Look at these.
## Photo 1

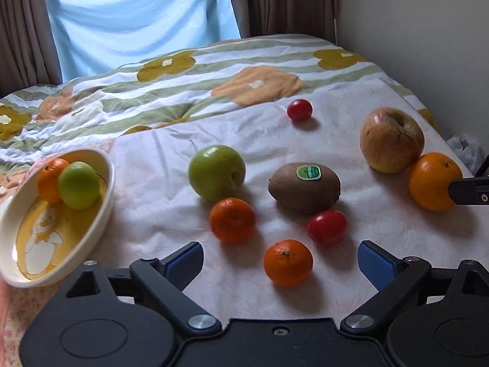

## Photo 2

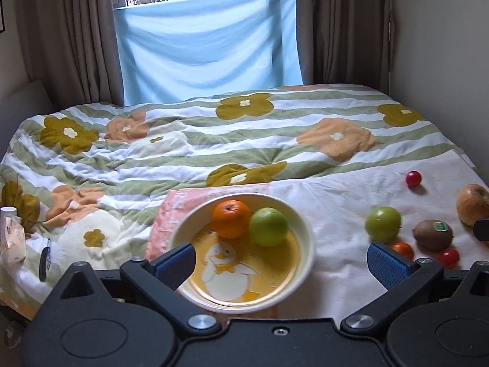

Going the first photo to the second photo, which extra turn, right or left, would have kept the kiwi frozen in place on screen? right
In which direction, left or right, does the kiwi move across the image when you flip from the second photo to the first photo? left
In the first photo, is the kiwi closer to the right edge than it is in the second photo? no
